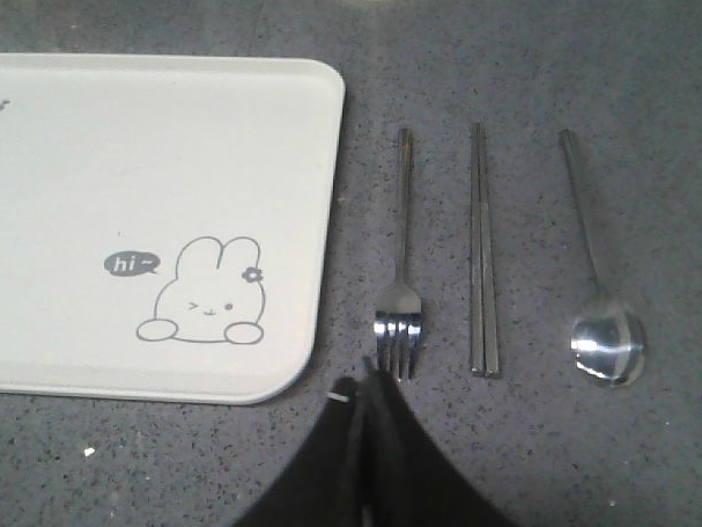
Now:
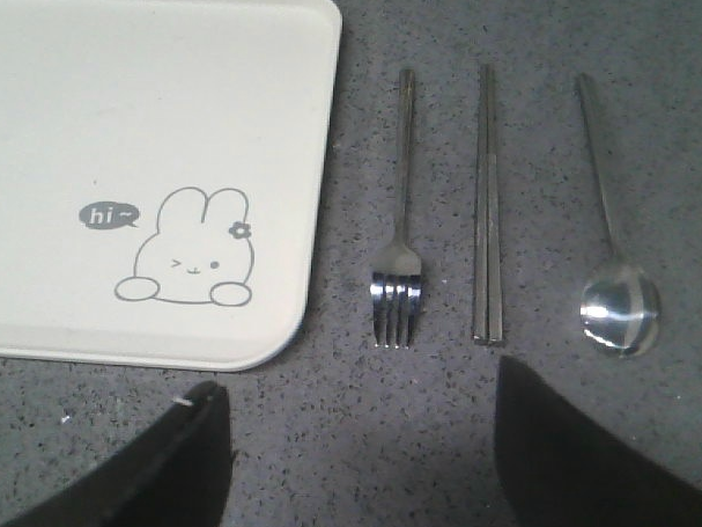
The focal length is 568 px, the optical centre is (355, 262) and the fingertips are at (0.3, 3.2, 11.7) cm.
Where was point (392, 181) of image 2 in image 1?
[392, 228]
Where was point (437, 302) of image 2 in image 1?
[437, 338]
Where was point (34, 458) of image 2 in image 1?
[59, 488]
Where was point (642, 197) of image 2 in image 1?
[625, 239]
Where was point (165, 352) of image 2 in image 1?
[183, 388]
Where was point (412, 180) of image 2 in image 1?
[411, 227]
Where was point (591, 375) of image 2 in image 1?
[583, 404]
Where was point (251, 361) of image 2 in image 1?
[263, 395]
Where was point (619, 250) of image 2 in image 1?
[605, 288]
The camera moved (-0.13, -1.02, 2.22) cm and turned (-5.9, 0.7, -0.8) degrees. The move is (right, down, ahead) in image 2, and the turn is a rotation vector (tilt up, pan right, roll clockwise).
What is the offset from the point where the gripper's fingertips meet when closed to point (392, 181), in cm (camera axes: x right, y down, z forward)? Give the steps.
Same point in image 1: (392, 228)
Lens distortion: small
With the camera's turn undone = (392, 228) rotated by (5.9, -0.7, 0.8) degrees = (386, 169)
Shift in y = 169 - 181 = -12 px
Pixels from centre = 169 - 262 = -93 px
Depth = (focal length × move down - pixels from centre × move ahead) / shift = (568 × (-1.02) - (-93) × 2.22) / (-12) = (-579.36 - (-206.46)) / (-12) = -372.9 / (-12) = 31.1 cm
Right of the camera = (x - centre x) × depth / focal length = (392 - 355) × 31.1 / 568 = 2.0 cm
Down from the camera = (y - centre y) × depth / focal length = (181 - 262) × 31.1 / 568 = -4.4 cm
From the fingertips = (right, down, depth) - fingertips = (2.0, -4.4, 31.1) - (0.3, 3.2, 11.7) = (1.7, -7.6, 19.4) cm
Between the fingers? no
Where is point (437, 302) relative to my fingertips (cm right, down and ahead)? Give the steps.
Same point in image 1: (437, 338)
Lens distortion: small
With the camera's turn undone = (437, 338) rotated by (5.9, -0.7, 0.8) degrees = (429, 280)
Shift in y = 280 - 302 = -22 px
Pixels from centre = 280 - 262 = 18 px
Depth = (focal length × move down - pixels from centre × move ahead) / shift = (568 × (-1.02) - 18 × 2.22) / (-22) = (-579.36 - 39.96) / (-22) = -619.32 / (-22) = 28.2 cm
Right of the camera = (x - centre x) × depth / focal length = (437 - 355) × 28.2 / 568 = 4.1 cm
Down from the camera = (y - centre y) × depth / focal length = (302 - 262) × 28.2 / 568 = 2.0 cm
From the fingertips = (right, down, depth) - fingertips = (4.1, 2.0, 28.2) - (0.3, 3.2, 11.7) = (3.8, -1.2, 16.5) cm
Between the fingers? no
